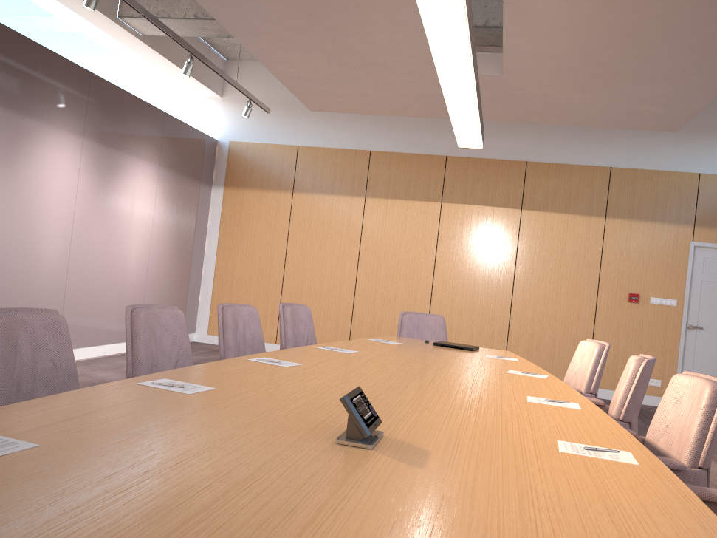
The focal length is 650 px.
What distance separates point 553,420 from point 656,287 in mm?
6690

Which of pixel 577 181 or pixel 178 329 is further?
pixel 577 181

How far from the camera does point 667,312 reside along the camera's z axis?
8424mm

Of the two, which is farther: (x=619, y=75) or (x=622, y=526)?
(x=619, y=75)

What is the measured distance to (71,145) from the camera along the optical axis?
6642mm

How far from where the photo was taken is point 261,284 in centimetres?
961

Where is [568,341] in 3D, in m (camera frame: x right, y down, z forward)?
(2.78, 0.96, 8.67)

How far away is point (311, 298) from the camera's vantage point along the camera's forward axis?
944 centimetres

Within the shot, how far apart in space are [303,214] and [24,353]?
7126mm

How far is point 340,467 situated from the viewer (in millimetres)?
1615

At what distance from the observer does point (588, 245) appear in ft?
28.4

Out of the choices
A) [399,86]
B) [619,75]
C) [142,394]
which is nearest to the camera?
[142,394]

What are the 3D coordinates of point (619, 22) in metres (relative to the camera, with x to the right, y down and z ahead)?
(1.74, -1.64, 4.34)

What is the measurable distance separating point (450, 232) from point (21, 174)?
210 inches

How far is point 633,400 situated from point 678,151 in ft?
19.6

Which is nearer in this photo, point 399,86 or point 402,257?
point 399,86

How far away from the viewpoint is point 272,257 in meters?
9.59

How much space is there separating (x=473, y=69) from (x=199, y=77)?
6.42 metres

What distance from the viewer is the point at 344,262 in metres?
9.36

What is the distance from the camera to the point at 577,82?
5622mm

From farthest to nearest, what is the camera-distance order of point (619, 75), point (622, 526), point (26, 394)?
point (619, 75) > point (26, 394) > point (622, 526)

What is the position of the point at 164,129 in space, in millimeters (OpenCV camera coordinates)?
(-2471, -1772, 8338)

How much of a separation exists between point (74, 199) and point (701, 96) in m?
6.04
